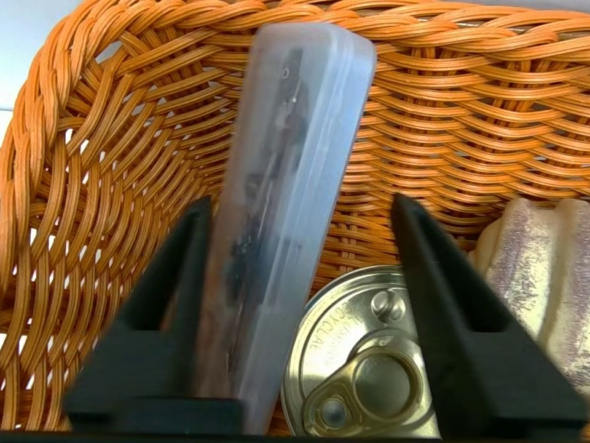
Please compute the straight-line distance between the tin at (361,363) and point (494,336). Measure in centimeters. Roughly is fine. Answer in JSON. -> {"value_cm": 4}
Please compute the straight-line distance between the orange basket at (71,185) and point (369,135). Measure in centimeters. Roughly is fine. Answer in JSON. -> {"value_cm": 9}
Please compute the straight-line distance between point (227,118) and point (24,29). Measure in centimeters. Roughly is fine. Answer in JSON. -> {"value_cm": 8}
